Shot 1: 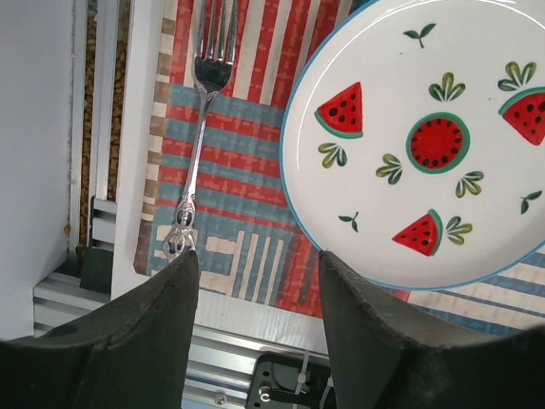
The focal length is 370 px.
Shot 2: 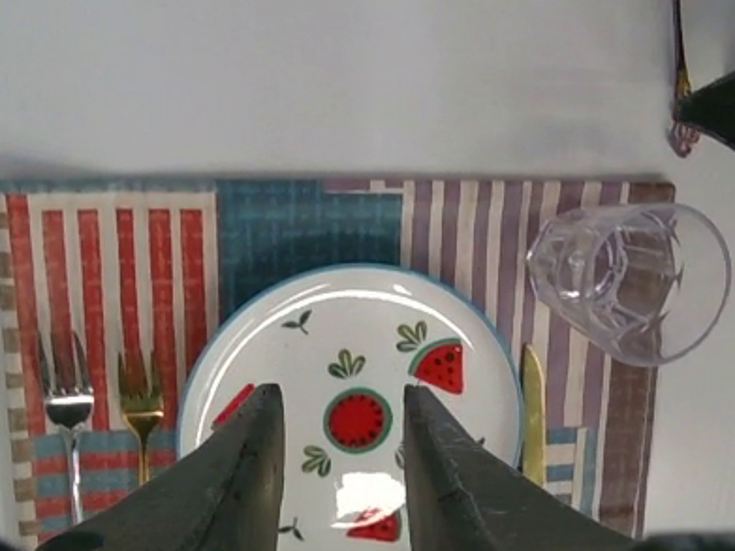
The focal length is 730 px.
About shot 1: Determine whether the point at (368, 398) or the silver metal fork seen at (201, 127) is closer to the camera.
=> The nearer one is the point at (368, 398).
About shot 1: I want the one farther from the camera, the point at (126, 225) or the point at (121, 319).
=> The point at (126, 225) is more distant.
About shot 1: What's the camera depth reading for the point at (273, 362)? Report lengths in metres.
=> It's roughly 0.335 m from the lens.
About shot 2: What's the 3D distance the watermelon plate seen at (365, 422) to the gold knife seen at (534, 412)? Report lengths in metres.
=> Straight line: 0.110 m.
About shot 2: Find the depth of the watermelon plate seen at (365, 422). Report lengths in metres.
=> Around 0.438 m.
